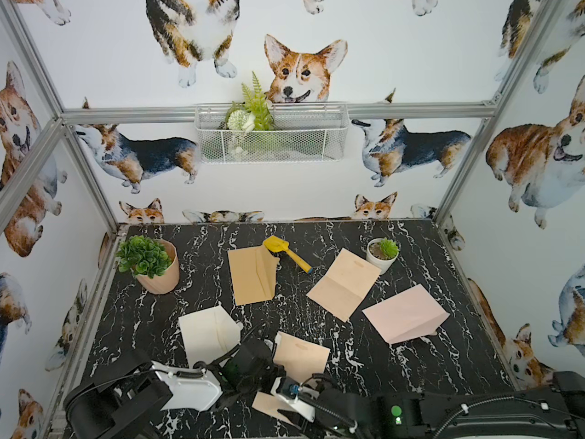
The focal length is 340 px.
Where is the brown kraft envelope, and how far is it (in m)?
(254, 269), 1.105 m
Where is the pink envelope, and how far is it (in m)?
(414, 313), 1.012 m
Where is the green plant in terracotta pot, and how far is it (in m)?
(155, 262), 0.929 m
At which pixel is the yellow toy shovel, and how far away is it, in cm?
(277, 245), 115.1 cm
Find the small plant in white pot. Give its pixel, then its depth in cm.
(383, 251), 102.7 cm
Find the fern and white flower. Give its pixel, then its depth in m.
(247, 116), 0.834 m
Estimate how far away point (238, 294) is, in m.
1.06
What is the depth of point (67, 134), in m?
0.96
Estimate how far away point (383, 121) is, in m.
1.00
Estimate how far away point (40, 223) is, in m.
0.86
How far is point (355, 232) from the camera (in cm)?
122.4
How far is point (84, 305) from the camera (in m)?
1.08
